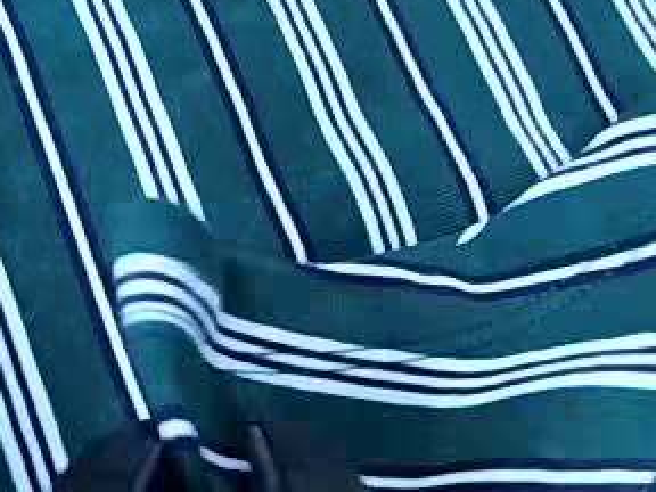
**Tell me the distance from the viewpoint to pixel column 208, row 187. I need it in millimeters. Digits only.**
131

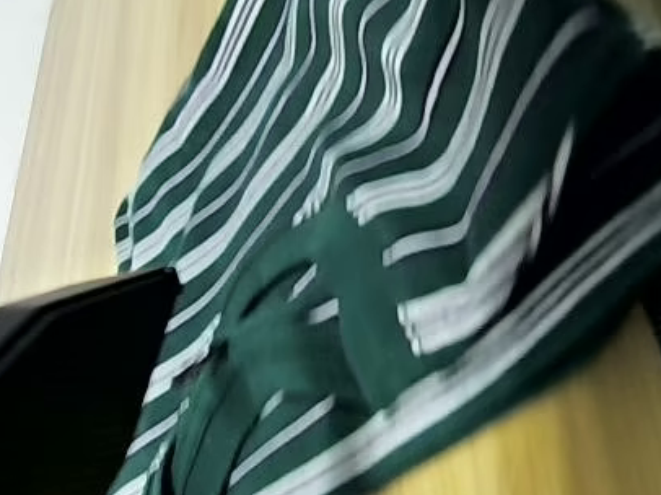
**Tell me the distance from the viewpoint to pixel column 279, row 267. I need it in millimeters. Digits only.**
177

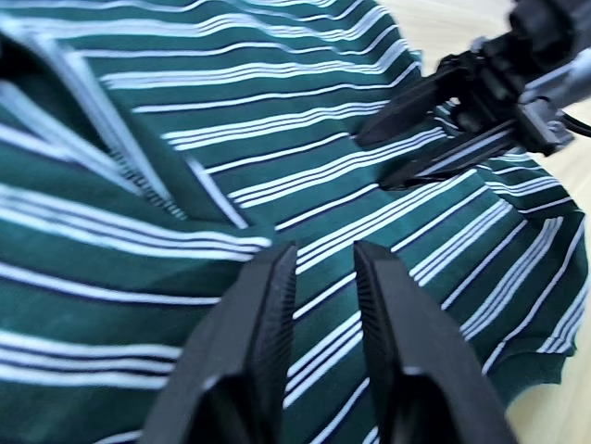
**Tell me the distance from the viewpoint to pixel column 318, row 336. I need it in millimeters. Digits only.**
117

